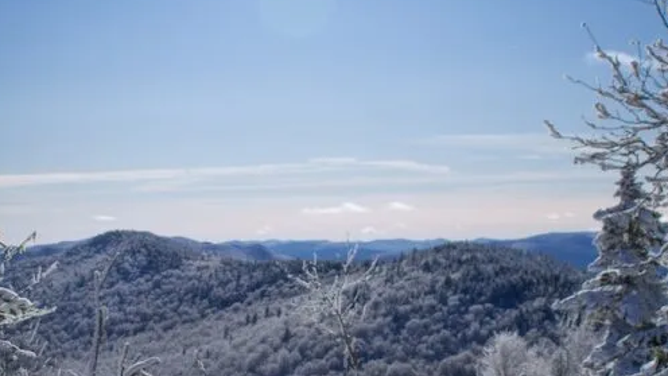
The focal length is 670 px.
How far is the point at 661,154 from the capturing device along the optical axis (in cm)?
562

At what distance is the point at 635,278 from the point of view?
706 inches

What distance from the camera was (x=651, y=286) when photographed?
58.8ft

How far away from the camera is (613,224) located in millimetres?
18897

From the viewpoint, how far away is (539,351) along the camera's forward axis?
67993 mm

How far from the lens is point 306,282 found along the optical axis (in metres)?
15.7

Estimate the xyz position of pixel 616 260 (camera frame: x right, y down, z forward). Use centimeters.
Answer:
(791, 208, 1865)

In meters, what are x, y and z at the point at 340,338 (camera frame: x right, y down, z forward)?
(0.14, 3.50, 15.16)

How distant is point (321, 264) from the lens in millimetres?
19520

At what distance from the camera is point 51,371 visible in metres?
19.7

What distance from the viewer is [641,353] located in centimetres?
1723
